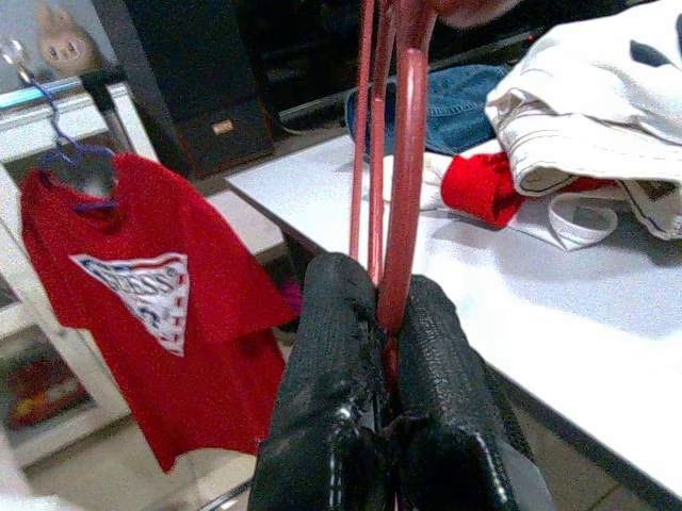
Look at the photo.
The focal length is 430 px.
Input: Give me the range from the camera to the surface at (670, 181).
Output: 0.254 metres or so.
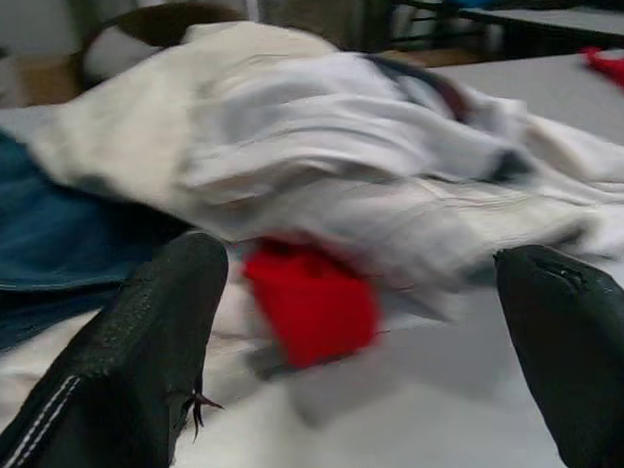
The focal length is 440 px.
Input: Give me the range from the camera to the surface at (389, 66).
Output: 0.292 metres or so.
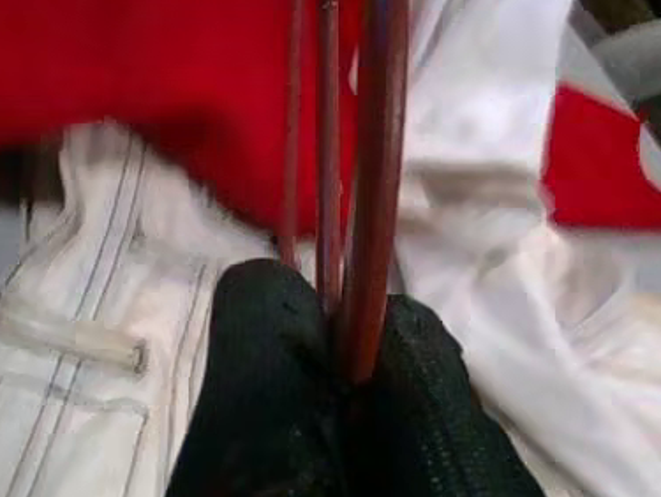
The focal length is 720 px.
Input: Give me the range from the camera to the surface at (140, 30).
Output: 0.239 metres or so.
